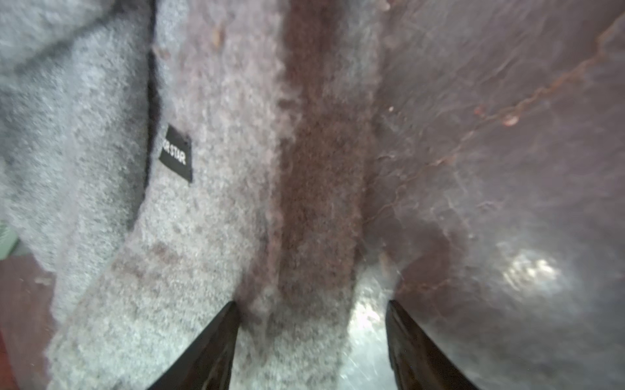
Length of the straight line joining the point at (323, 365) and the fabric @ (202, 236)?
8.2 cm

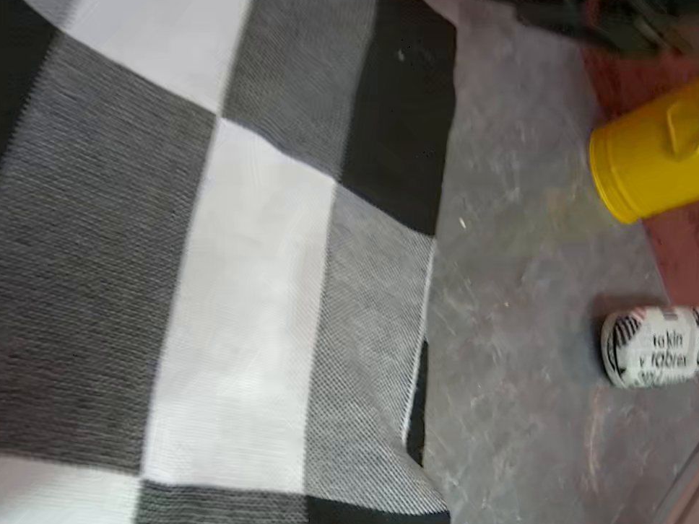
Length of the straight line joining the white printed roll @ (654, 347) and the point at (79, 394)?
42.3 cm

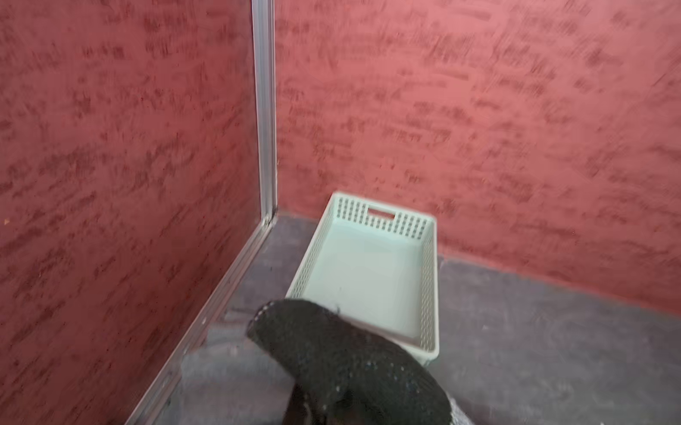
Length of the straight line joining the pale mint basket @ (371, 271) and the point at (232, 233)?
32.7 cm

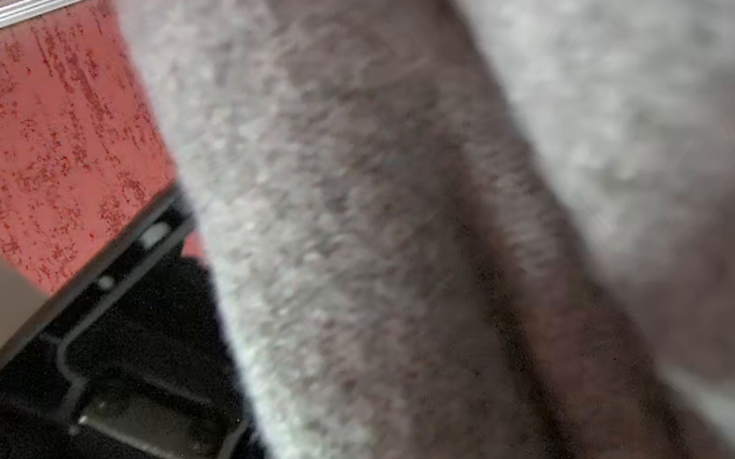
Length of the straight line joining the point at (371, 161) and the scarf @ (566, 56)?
2.5 cm

